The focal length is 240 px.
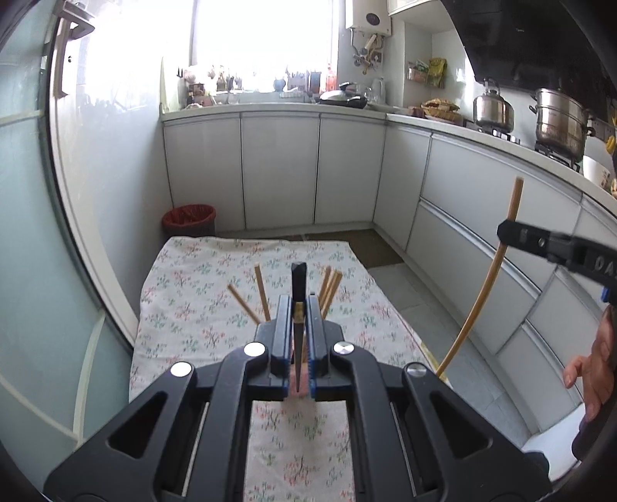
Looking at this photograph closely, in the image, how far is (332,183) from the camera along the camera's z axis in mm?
1285

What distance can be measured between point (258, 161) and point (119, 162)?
69.5 cm

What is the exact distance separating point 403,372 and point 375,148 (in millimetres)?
1356

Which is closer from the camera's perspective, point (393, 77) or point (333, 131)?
point (333, 131)

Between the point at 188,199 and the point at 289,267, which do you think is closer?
the point at 289,267

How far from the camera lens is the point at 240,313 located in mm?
520

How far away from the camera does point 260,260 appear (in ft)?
2.27

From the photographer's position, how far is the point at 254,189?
3.928 feet

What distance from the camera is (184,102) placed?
116.4cm

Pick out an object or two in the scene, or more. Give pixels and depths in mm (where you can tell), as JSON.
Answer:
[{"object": "red bin", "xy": [189, 220]}, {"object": "pot", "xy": [559, 120]}, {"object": "floral cloth", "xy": [193, 294], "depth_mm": 552}, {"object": "dark chopstick", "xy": [298, 282]}, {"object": "kettle", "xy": [493, 108]}, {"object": "pink holder", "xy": [304, 377]}]

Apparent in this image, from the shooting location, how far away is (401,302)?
0.98 m

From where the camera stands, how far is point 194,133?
97.2 centimetres

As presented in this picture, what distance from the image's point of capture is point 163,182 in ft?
3.23

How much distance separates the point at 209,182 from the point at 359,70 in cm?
138.4

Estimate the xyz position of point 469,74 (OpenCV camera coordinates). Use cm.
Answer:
(108.1, -107.7, 91.2)

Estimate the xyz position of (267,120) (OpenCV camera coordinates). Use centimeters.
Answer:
(-15.0, -59.2, 102.8)

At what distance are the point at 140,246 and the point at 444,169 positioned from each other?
1.22 meters

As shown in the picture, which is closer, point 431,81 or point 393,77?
point 431,81
